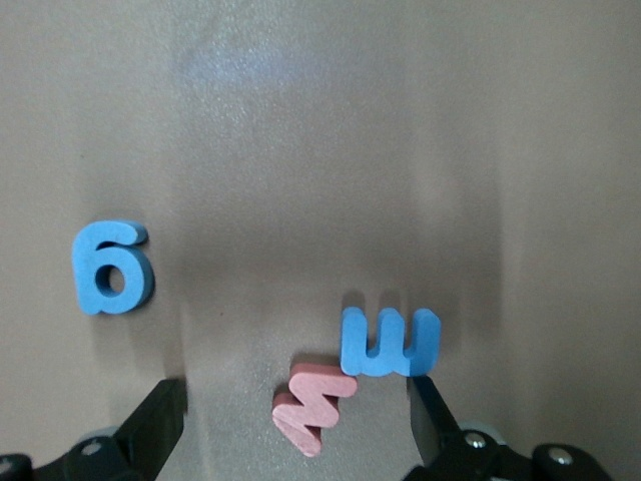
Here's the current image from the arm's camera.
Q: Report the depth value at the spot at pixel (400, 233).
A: approx. 145mm
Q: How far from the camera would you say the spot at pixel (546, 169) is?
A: approx. 145mm
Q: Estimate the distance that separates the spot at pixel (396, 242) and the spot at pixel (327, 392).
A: approx. 61mm
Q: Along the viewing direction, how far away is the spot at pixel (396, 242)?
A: approx. 145mm
